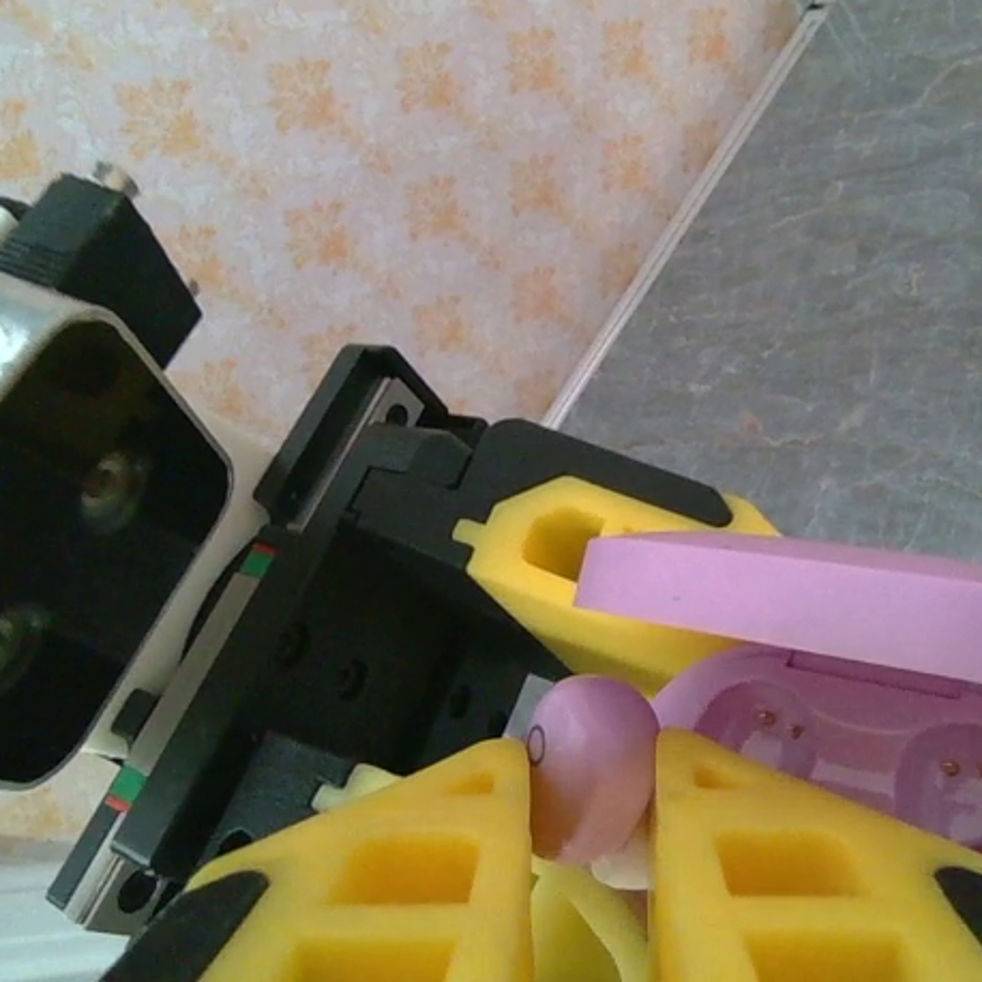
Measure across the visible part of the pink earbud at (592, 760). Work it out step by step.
Physical size ≈ 1.9 cm
Edges: (592, 678), (592, 863)
Apparent size = 863 − 678 = 185 px
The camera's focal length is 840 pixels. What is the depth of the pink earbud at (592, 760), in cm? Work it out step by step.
Depth = focal length × physical size ÷ apparent size = 840 × 1.9 ÷ 185 = 8.6 cm
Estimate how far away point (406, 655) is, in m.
0.142
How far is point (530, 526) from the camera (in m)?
0.121
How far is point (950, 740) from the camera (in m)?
0.095
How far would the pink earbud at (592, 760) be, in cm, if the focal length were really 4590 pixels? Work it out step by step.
Depth = focal length × physical size ÷ apparent size = 4590 × 1.9 ÷ 185 = 47.1 cm
